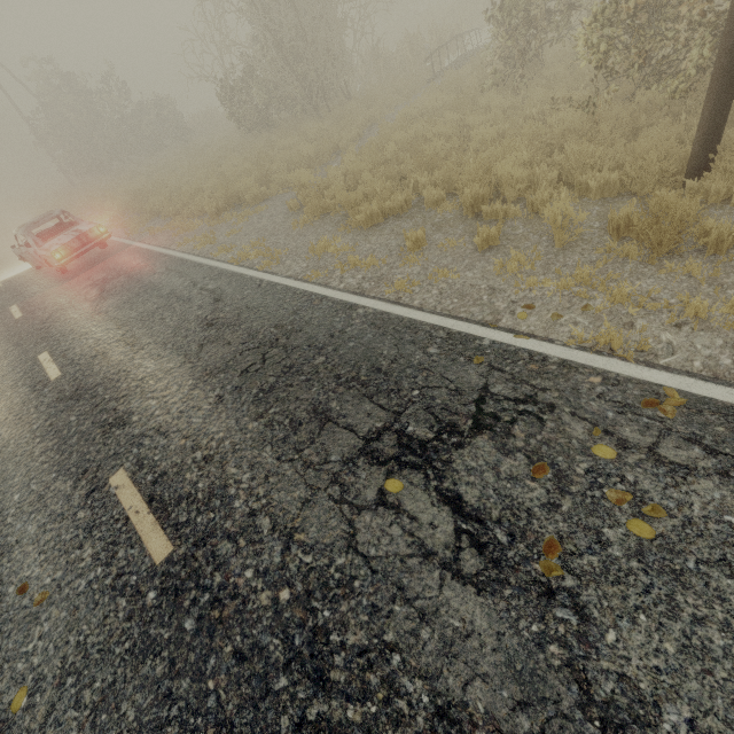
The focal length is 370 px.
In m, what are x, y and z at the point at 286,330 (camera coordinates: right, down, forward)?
(-1.15, -0.52, 5.24)

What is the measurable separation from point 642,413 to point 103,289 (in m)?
10.8

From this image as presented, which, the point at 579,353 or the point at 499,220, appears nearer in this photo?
the point at 579,353

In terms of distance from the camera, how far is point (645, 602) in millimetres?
2066

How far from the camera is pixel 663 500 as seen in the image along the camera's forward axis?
7.89 feet

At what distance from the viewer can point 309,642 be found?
2406 mm

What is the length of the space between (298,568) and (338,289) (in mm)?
4078

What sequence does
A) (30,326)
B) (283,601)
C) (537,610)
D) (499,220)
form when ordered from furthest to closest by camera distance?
1. (30,326)
2. (499,220)
3. (283,601)
4. (537,610)

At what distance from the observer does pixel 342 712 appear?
2111 millimetres

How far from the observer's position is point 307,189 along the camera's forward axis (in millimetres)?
9477

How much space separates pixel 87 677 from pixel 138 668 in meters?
0.44

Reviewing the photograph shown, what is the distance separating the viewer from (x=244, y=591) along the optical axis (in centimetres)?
277

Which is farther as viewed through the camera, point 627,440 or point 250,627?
point 627,440

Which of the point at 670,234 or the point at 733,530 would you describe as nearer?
the point at 733,530

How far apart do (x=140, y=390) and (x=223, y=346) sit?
128 centimetres

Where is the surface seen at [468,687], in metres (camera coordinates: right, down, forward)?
(0.56, 1.77, 2.03)

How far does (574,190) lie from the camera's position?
6.01m

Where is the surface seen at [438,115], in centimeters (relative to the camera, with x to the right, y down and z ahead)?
(225, -789, 1151)

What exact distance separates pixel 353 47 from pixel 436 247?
1605 cm

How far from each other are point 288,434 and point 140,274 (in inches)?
303

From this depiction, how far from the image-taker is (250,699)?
7.50 ft

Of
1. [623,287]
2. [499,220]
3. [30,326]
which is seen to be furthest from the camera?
[30,326]

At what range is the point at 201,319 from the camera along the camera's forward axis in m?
6.27
